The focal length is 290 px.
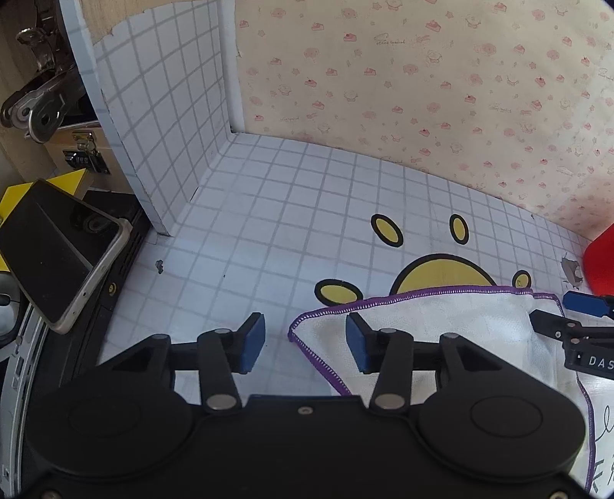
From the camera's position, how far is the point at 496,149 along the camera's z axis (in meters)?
0.215

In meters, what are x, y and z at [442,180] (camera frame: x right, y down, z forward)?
(0.141, -0.072, 0.261)

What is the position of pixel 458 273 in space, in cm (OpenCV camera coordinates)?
(12.5, 1.8, 20.7)

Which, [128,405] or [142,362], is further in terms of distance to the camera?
[142,362]

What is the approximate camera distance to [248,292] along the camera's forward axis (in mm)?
188

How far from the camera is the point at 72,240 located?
133mm

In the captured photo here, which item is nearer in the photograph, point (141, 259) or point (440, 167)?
point (141, 259)

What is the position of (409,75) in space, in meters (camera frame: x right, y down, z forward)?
(0.083, -0.140, 0.184)

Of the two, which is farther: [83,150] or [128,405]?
[83,150]

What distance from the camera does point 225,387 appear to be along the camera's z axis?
64mm

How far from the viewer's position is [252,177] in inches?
9.54

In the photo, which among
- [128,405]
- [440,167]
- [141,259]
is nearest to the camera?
[128,405]

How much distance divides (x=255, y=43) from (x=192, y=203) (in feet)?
0.480

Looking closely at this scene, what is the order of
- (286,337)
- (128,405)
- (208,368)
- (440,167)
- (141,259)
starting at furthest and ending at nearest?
(440,167), (141,259), (286,337), (208,368), (128,405)

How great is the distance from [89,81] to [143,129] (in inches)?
2.08

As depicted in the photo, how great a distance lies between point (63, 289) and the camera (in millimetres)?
115

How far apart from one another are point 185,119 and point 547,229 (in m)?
0.388

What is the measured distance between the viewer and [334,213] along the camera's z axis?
22.7cm

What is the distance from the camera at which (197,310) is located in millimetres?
178

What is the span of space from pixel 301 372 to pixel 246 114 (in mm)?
237

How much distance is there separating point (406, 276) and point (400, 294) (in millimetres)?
19

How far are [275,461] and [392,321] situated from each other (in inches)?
5.76

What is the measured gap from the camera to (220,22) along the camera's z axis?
17.0cm
